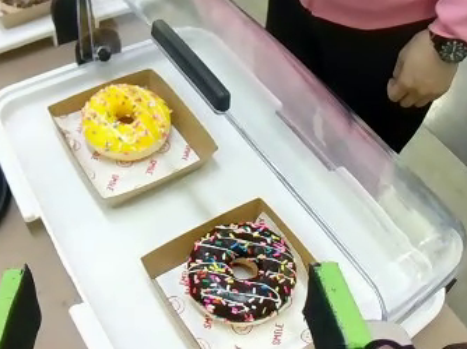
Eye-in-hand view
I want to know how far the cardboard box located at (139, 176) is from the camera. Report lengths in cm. 50.6
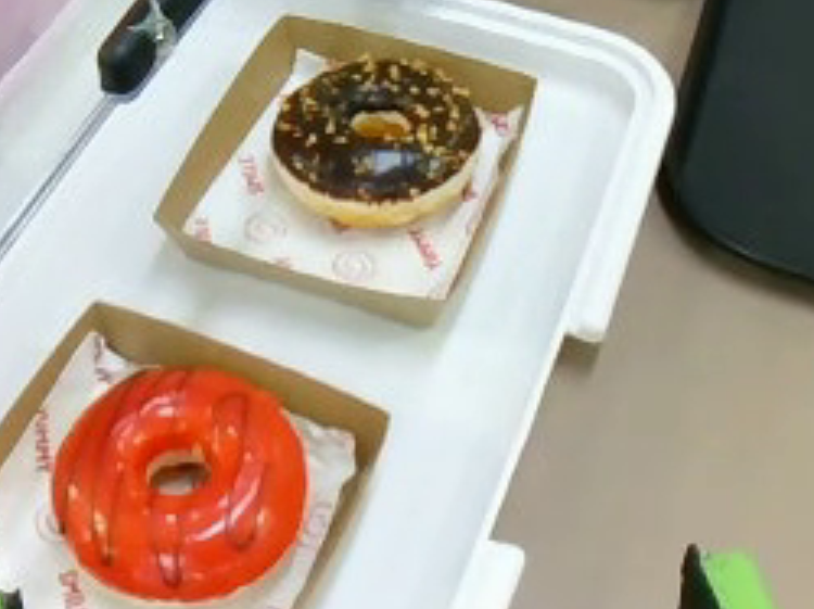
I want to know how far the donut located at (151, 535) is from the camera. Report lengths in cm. 40.0
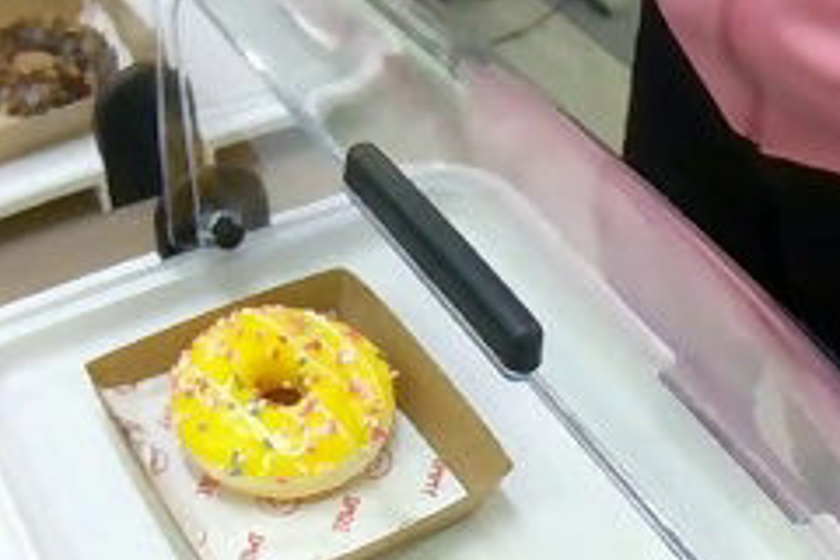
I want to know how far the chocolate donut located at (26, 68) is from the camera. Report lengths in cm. 68.9
